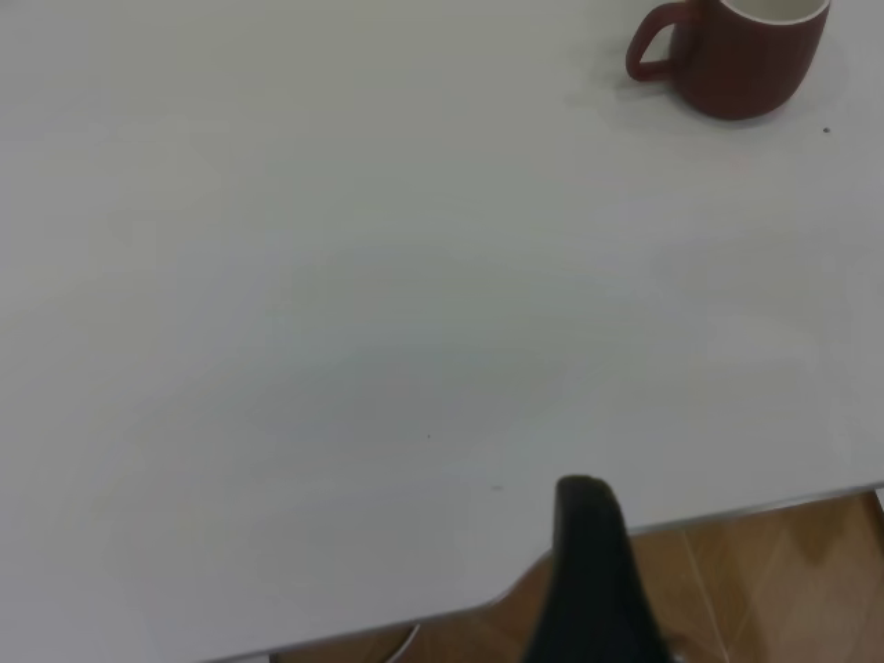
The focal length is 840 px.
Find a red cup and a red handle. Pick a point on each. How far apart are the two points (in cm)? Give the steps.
Red cup: at (741, 54), depth ≈ 54.1 cm
Red handle: at (655, 69), depth ≈ 59.6 cm
Offset across the image ≈ 4.2 cm
Depth offset = 59.6 − 54.1 = 5.5 cm
Total distance = √(offset across the image² + depth offset²) = √(4.2² + 5.5²) = 6.9 cm
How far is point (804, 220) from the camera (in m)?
0.557
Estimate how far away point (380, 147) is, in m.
0.583
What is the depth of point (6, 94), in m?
0.602
